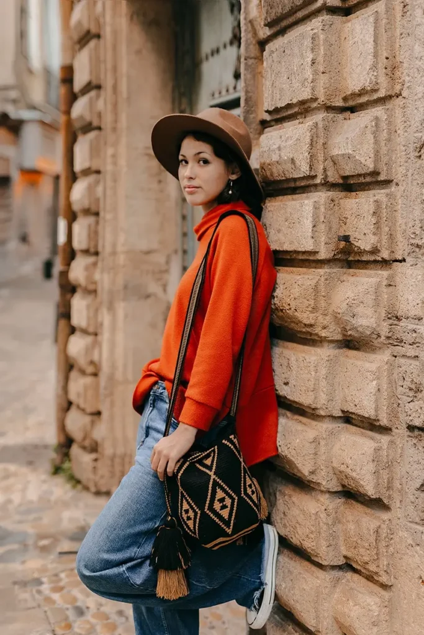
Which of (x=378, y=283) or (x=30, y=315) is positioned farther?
(x=30, y=315)

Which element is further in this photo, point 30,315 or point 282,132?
point 30,315

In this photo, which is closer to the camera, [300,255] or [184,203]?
[300,255]

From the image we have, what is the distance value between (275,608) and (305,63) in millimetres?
1843

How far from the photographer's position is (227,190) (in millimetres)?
2480

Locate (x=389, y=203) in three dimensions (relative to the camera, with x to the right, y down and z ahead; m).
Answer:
(0.50, -0.32, 2.10)

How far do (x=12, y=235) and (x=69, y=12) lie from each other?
16163 mm

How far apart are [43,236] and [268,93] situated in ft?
65.8

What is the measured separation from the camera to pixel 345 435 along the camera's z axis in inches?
89.4

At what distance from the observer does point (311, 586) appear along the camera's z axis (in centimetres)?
235

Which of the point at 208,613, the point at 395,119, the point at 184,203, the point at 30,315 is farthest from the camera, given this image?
the point at 30,315

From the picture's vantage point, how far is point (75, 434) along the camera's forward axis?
17.0 ft

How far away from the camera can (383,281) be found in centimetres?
213

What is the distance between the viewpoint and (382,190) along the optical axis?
6.98 feet

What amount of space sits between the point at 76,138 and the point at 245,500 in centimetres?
386

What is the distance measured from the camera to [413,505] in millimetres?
2066

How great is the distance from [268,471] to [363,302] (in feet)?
2.64

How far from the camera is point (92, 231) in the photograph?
496cm

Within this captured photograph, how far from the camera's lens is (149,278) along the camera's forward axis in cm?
485

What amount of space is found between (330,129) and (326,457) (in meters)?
1.00

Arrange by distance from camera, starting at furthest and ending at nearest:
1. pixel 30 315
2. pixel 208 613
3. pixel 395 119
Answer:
pixel 30 315 → pixel 208 613 → pixel 395 119

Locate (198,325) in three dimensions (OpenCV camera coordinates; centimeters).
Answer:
(-4, 3, 234)

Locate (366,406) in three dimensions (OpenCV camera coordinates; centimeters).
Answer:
(45, 26, 217)
